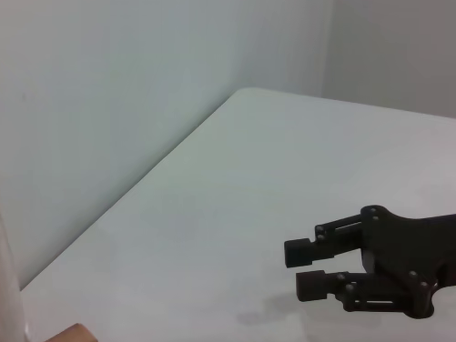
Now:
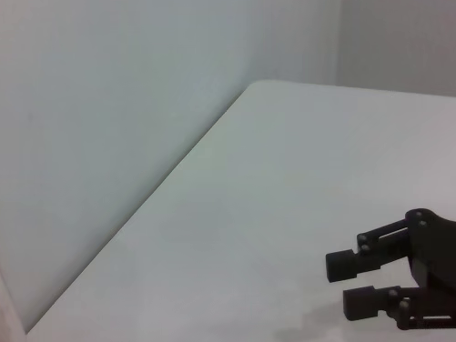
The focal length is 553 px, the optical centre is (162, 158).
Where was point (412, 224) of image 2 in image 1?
[366, 218]
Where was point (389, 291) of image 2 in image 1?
[337, 275]
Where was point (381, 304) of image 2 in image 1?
[330, 287]
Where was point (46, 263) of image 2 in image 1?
[28, 241]
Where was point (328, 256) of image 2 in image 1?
[286, 243]
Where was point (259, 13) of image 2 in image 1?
[248, 22]
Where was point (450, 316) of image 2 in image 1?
[392, 302]
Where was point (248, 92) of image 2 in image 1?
[234, 97]
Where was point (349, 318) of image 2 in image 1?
[300, 299]
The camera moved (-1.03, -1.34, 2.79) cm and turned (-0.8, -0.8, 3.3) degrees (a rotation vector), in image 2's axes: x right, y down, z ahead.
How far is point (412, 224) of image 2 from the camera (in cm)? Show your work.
Match in image 1: (366, 218)
Lens distortion: small
Corrected for the turn = (366, 218) rotated by (0.8, 0.8, -3.3) degrees = (377, 198)
Disparity in x = 377 - 412 = -35 px
Pixels from centre = 377 - 162 = 215 px
Depth = (focal length * move right - pixels from centre * move ahead) / disparity = (553 * (-1.03) - 215 * 2.79) / (-35) = (-569.59 - 599.85) / (-35) = -1169.44 / (-35) = 33.4 cm
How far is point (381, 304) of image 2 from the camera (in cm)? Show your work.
Match in image 1: (330, 287)
Lens distortion: small
Corrected for the turn = (330, 287) rotated by (0.8, 0.8, -3.3) degrees = (345, 269)
Disparity in x = 345 - 381 = -36 px
Pixels from centre = 345 - 162 = 183 px
Depth = (focal length * move right - pixels from centre * move ahead) / disparity = (553 * (-1.03) - 183 * 2.79) / (-36) = (-569.59 - 510.57) / (-36) = -1080.16 / (-36) = 30.0 cm
